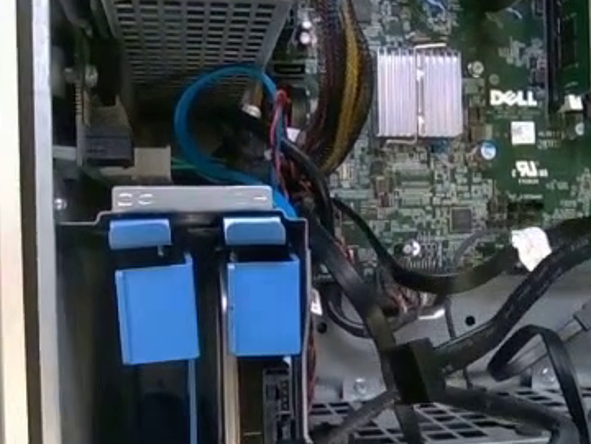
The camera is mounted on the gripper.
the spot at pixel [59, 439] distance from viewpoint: 16 centimetres.
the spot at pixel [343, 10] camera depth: 25 centimetres.
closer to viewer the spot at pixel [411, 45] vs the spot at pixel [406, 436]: The spot at pixel [406, 436].
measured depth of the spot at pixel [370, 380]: 33 centimetres.
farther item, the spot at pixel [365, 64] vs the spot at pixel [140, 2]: The spot at pixel [365, 64].
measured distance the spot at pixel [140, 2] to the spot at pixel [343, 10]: 9 centimetres.
